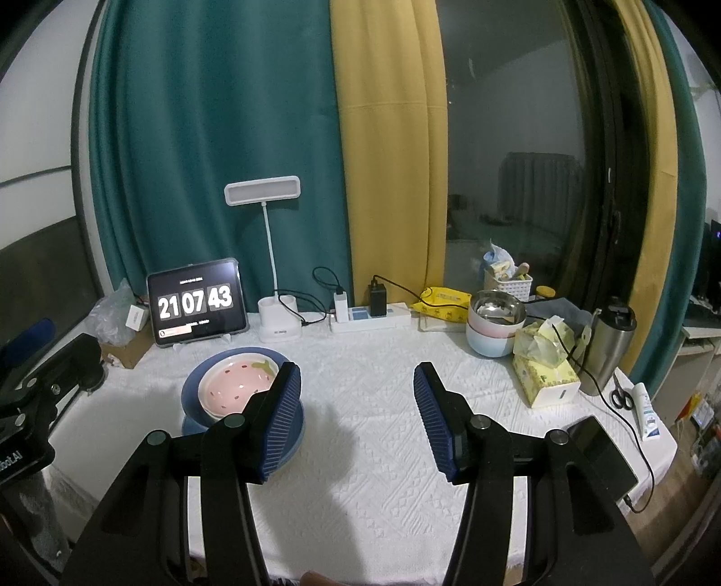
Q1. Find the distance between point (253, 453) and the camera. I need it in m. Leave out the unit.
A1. 0.067

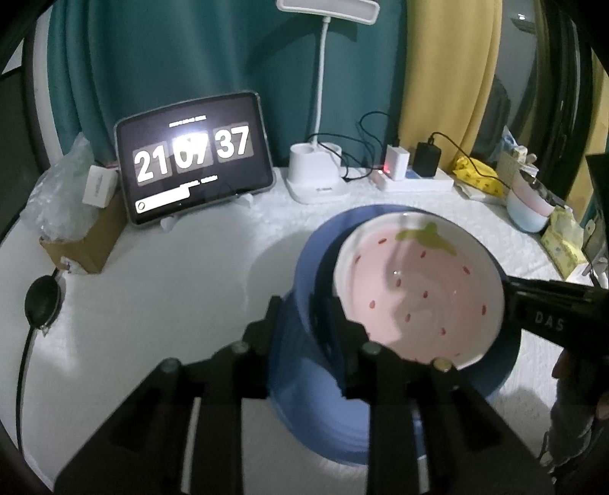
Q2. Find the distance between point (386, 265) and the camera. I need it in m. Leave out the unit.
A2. 0.181

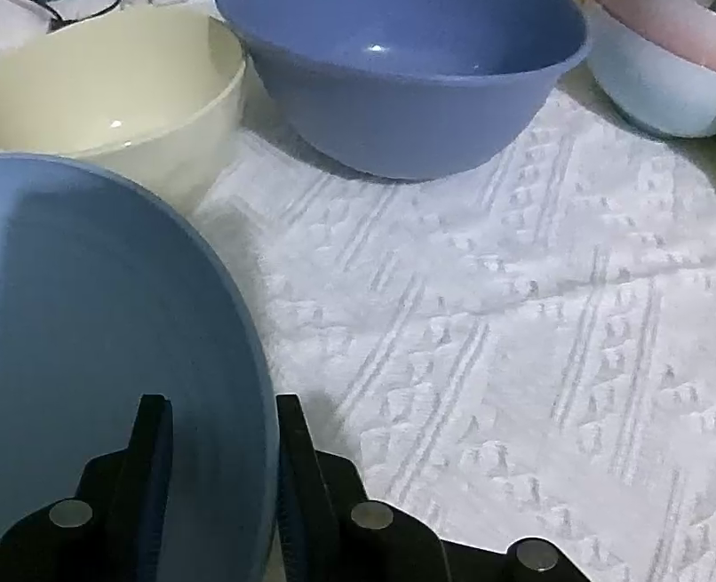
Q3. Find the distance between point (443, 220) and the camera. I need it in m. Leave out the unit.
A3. 0.244

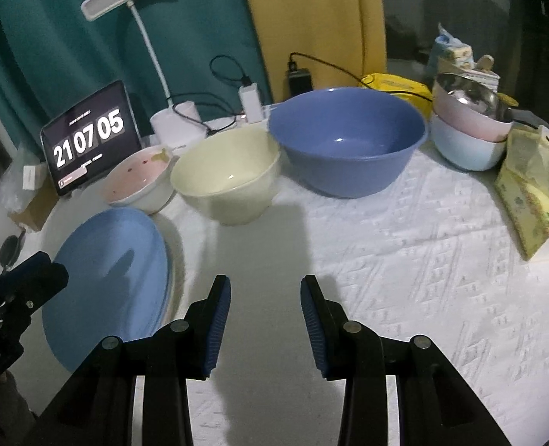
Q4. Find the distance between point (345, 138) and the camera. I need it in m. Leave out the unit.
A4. 0.290

